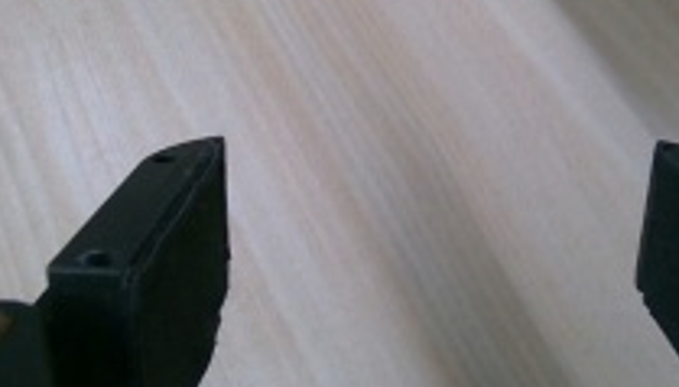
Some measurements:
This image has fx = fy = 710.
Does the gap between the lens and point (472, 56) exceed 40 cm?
no
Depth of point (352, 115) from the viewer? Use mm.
173 mm
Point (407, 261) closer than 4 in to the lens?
no
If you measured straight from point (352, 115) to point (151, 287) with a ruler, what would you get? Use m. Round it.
0.11 m
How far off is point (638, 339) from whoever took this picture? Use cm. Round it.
15 cm
